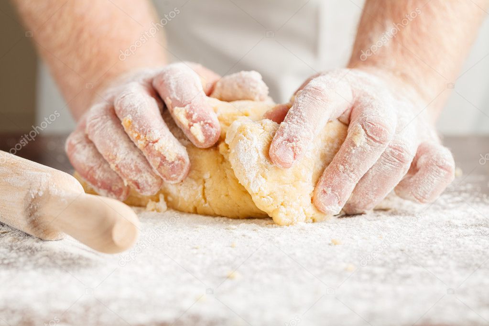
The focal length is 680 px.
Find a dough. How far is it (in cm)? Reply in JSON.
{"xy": [246, 170], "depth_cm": 38.6}
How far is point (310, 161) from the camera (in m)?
0.398
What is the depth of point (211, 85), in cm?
45.9
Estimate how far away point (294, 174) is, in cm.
39.2
